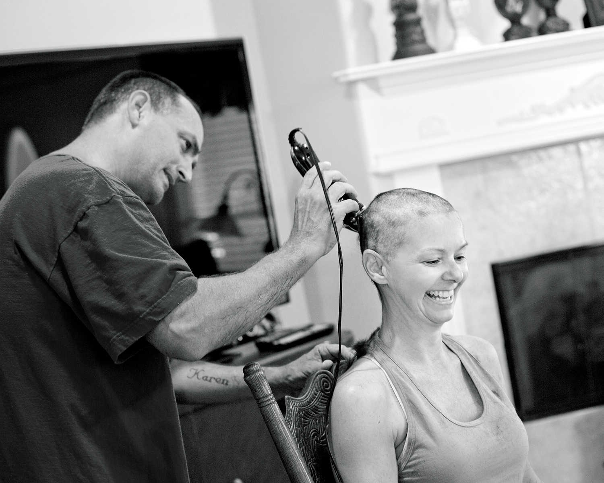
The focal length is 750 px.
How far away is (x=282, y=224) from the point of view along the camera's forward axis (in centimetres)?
318

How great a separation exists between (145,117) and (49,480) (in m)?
0.67

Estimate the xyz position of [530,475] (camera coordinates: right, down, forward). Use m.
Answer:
(0.43, 0.44, 1.42)

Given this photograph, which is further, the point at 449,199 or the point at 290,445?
the point at 449,199

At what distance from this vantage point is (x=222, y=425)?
6.92ft

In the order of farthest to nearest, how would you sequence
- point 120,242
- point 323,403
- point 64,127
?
point 64,127 → point 323,403 → point 120,242

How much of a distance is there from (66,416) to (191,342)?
0.25 m

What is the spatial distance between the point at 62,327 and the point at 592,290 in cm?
242

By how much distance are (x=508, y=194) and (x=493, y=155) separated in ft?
0.55

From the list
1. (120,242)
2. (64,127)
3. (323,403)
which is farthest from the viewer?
(64,127)

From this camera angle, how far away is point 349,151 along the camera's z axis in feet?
9.49

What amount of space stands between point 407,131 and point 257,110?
2.15 feet

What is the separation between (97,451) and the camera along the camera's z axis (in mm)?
1193

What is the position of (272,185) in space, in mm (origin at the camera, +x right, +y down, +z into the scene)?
(-125, -235, 3168)

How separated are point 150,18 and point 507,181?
1.52 meters

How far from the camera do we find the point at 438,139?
2.85 meters

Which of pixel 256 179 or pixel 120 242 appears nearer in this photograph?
pixel 120 242

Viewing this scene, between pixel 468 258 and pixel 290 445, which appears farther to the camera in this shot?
pixel 468 258

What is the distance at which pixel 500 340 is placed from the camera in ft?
9.94

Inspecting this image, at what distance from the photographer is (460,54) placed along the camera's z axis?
2.75 meters

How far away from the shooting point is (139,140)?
1.41 m

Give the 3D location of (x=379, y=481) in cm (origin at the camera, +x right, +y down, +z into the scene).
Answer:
(13, 39, 123)

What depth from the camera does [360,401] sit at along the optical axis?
50.2 inches
